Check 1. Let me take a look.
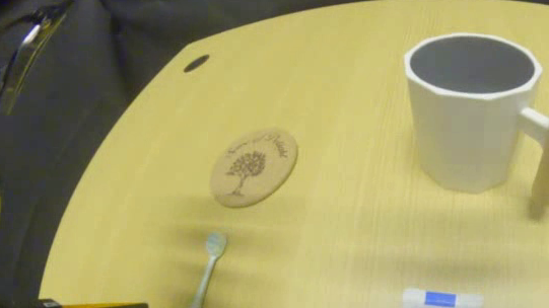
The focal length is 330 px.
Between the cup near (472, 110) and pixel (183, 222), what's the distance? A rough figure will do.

275 mm

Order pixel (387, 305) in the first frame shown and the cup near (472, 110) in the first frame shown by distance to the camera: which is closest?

The cup near (472, 110) in the first frame shown

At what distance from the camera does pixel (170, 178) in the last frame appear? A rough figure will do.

379 mm

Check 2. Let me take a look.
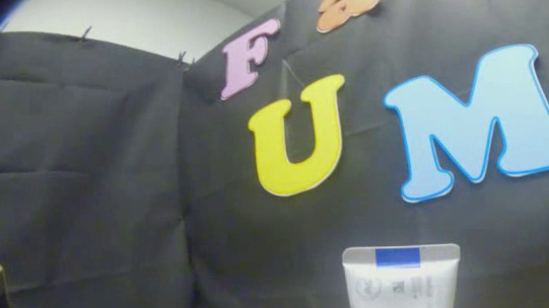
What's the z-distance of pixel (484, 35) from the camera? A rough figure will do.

566 mm

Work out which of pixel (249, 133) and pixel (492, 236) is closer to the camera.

Pixel (492, 236)

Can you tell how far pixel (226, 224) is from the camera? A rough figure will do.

999 mm

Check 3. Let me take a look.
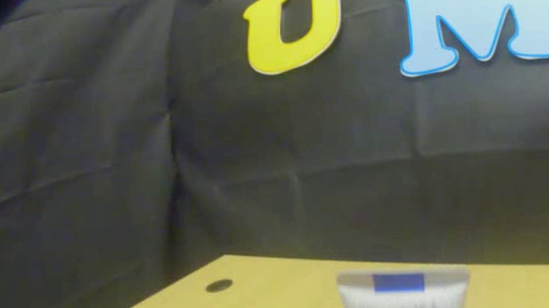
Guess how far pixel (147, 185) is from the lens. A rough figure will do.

989 mm

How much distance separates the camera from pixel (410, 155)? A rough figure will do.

539 mm

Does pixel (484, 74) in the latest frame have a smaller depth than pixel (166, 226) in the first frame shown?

No

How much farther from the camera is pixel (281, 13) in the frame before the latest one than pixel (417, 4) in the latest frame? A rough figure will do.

630 mm

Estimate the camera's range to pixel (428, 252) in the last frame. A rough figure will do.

508 mm

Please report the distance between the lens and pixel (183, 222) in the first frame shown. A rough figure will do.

316 mm

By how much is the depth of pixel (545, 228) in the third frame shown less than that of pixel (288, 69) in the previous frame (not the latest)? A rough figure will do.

636 mm

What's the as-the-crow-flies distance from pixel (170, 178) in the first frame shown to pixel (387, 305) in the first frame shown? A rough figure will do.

295 mm

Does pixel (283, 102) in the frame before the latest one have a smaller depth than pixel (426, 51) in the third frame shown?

No

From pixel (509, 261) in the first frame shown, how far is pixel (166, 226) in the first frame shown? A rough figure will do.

313 mm

